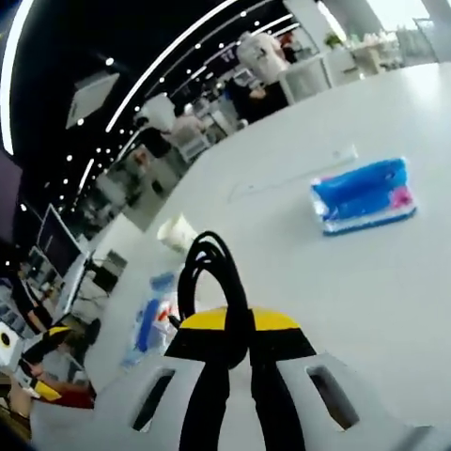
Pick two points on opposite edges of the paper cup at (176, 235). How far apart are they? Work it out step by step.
True size ≈ 5.8 cm
Opposite edges: (167, 245), (189, 223)
Apparent size = √((189 - 167)² + (245 - 223)²) = 31 px
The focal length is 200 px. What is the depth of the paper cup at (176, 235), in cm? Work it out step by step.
Distance = focal length · true size / apparent size = 200 · 5.8 / 31 = 37.4 cm
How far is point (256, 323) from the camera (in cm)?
8.7
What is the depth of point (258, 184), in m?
0.431
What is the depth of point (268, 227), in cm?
31.5
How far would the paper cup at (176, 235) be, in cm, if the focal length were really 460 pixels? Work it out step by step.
Distance = focal length · true size / apparent size = 460 · 5.8 / 31 = 86.1 cm
